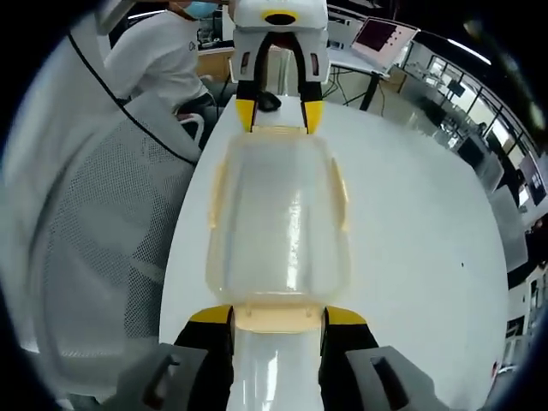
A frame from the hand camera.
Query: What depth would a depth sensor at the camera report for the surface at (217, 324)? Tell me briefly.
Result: Somewhere near 8.0 centimeters.
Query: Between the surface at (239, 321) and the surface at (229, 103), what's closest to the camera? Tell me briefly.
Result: Looks like the surface at (239, 321).
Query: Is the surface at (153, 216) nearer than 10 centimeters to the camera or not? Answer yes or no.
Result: no
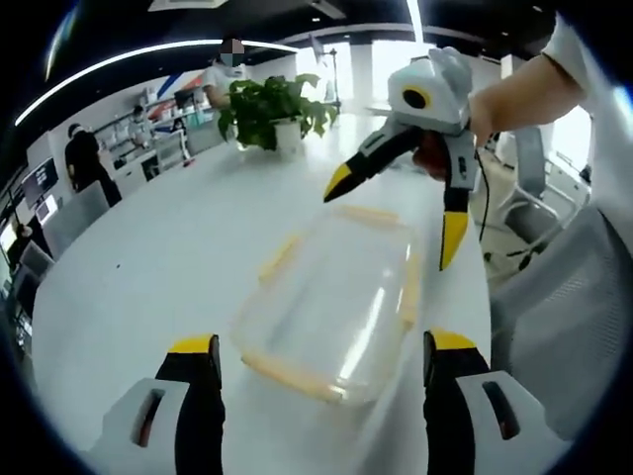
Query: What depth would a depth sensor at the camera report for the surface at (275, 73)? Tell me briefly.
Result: Somewhere near 441.1 centimeters.
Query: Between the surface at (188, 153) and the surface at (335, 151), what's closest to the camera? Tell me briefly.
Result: Looks like the surface at (335, 151).
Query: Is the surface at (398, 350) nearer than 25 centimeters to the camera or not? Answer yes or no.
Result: yes
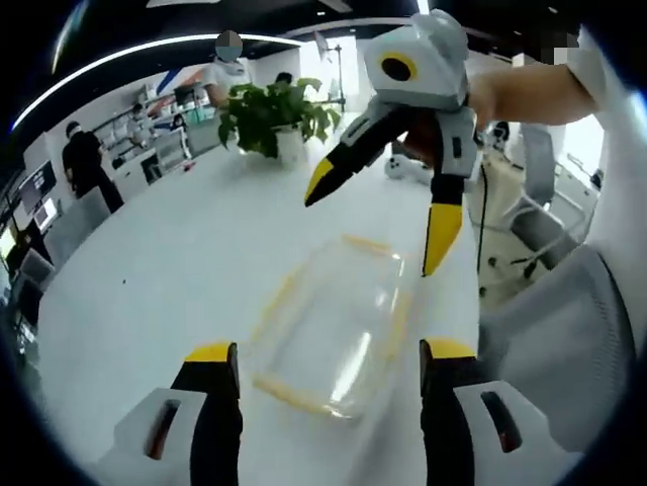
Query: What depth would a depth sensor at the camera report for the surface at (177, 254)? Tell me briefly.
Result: Somewhere near 34.0 centimeters.
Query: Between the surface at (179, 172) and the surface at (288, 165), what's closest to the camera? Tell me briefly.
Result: Looks like the surface at (288, 165).
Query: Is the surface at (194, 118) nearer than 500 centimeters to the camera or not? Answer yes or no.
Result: yes
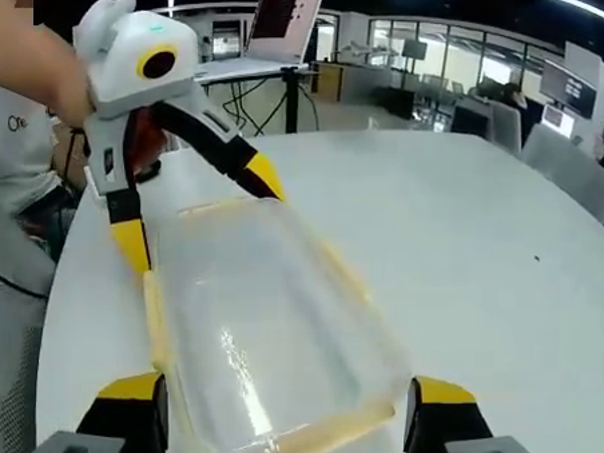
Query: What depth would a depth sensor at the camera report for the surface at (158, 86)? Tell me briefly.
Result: Somewhere near 15.6 centimeters.
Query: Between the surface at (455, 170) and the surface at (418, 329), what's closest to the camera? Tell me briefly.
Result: Looks like the surface at (418, 329).
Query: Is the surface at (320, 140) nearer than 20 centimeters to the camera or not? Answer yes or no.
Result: no
